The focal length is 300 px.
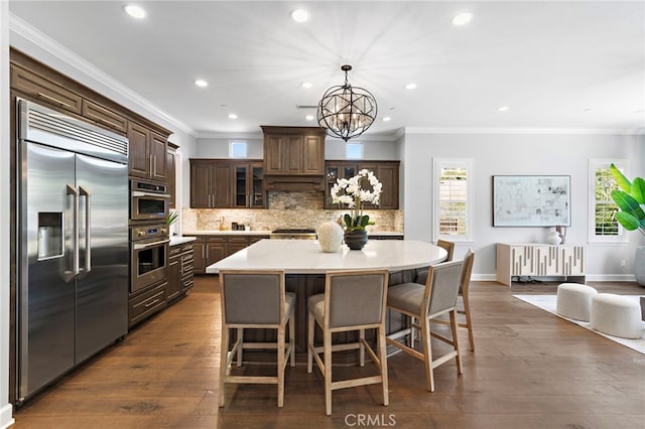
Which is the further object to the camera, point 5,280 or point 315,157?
point 315,157

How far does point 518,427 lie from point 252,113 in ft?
16.2

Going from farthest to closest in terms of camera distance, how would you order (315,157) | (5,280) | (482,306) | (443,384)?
(315,157) → (482,306) → (443,384) → (5,280)

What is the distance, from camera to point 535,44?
286 cm

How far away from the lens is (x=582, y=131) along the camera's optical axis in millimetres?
5770

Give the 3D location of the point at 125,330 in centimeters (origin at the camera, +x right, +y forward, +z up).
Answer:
(-198, 302, -117)

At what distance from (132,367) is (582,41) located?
4.99 metres

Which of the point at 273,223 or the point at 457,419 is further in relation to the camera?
the point at 273,223

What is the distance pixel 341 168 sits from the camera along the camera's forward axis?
616cm

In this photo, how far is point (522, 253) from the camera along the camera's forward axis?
538cm

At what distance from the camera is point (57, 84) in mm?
2234

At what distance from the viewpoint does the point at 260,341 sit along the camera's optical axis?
2.58 metres

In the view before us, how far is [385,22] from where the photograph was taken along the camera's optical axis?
2.50 meters

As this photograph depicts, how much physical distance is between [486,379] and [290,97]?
12.7 feet

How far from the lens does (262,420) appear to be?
1892 mm

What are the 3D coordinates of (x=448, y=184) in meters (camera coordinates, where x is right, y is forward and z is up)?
(2.43, 5.77, 0.57)

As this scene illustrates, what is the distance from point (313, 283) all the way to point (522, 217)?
5.04m

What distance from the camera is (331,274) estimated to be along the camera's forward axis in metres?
1.85

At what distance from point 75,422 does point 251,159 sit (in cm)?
491

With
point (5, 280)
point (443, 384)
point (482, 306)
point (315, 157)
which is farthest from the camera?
point (315, 157)

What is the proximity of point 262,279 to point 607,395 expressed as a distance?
8.54 feet

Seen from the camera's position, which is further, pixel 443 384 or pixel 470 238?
pixel 470 238

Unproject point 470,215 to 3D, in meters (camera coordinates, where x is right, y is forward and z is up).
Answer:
(2.83, 5.76, -0.01)
